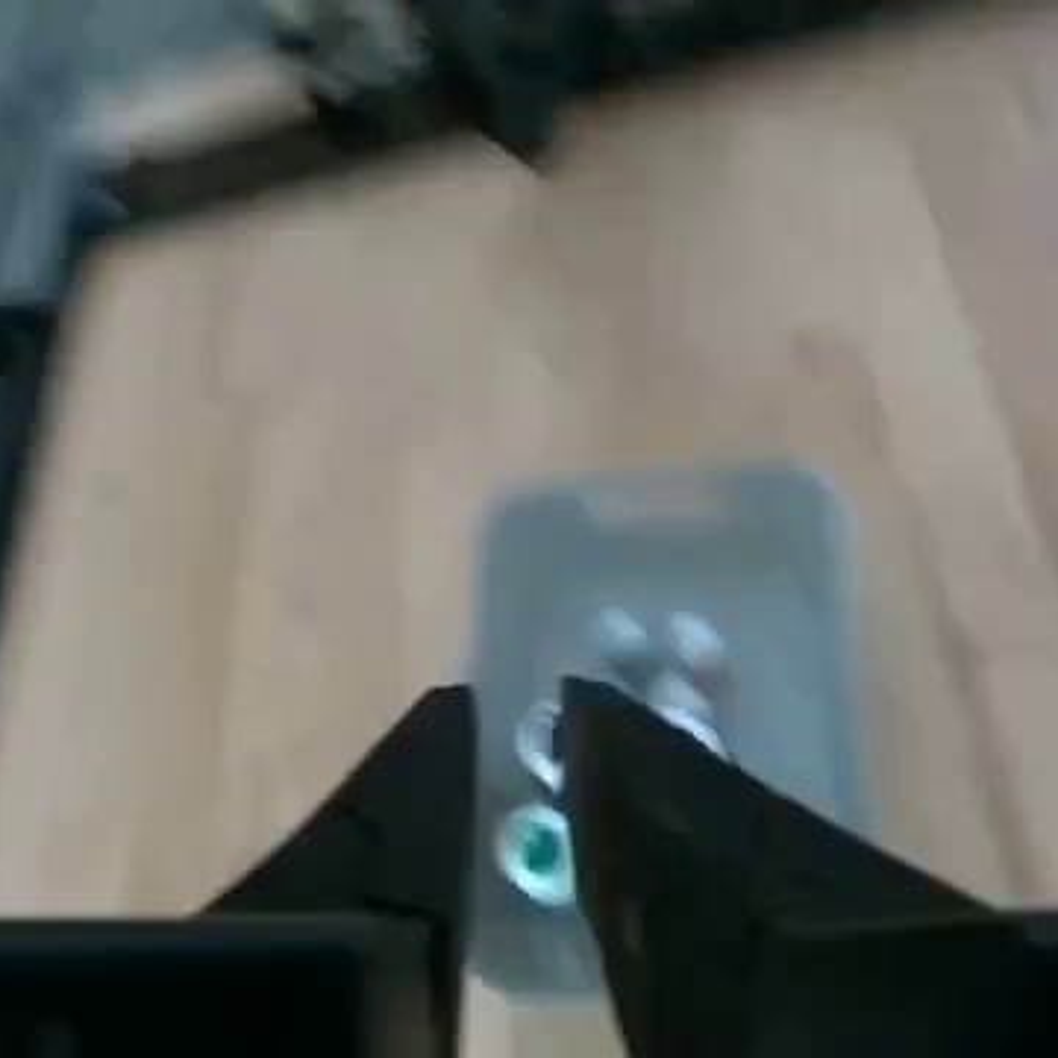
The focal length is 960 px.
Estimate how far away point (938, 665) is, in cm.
37.7
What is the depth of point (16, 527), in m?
0.578
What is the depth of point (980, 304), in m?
0.441
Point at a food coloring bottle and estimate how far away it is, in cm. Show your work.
Pixel: (530, 856)
Edges: (527, 807), (538, 900)
Size in pixels = sqrt((538 - 527)^2 + (900 - 807)^2) = 94 px
True size: about 2.8 cm
Depth = focal length * true size / size in pixels = 960 * 2.8 / 94 = 28.6 cm
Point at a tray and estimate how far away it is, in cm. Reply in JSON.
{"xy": [765, 530], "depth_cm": 42.6}
